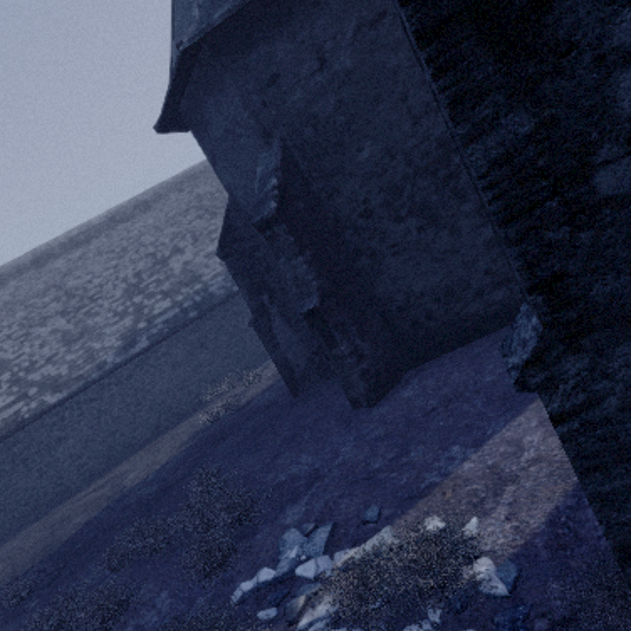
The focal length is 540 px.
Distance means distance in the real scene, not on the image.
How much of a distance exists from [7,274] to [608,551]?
979 inches

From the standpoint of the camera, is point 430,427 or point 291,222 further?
point 291,222

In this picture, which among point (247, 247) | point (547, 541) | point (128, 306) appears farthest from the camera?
point (128, 306)

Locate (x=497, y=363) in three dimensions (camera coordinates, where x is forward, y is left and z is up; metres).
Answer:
(9.07, -2.96, -0.83)

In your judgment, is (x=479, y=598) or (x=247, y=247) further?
(x=247, y=247)

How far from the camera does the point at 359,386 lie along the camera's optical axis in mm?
10136

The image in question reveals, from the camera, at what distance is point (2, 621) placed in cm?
980

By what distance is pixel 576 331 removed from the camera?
285 cm

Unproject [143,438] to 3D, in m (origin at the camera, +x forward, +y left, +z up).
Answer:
(18.93, 6.34, -4.55)

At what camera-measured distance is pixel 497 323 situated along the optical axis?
1043 cm

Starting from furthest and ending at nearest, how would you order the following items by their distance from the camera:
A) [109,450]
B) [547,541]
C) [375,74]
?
[109,450]
[375,74]
[547,541]

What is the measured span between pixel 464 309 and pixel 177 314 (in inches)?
496

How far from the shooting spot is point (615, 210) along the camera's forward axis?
269 cm

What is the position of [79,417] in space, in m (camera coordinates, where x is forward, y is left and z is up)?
(18.11, 8.34, -3.61)

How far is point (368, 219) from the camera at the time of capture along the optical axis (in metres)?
10.4

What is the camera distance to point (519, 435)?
6709 millimetres

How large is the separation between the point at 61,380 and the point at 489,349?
14.9m

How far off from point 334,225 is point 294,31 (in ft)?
11.2

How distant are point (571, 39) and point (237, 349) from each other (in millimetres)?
18823

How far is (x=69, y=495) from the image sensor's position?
17091 millimetres

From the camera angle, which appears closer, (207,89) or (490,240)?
(490,240)

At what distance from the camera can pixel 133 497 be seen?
13.0 m

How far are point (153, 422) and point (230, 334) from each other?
4393mm
